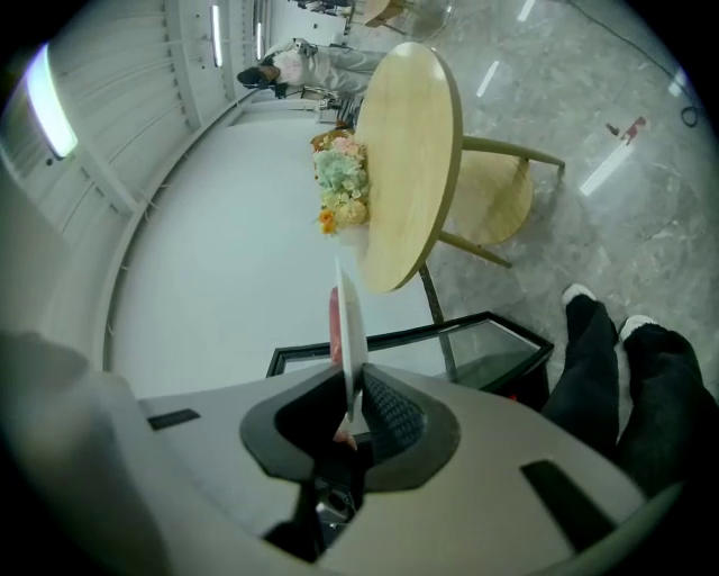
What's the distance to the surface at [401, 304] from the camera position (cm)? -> 113.0
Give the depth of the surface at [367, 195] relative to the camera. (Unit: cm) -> 41.7
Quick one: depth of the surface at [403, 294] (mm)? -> 1160
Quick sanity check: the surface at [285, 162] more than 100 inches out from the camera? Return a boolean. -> False
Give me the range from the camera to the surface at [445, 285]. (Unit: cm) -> 111.4
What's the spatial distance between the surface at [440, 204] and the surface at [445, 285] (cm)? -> 108.4
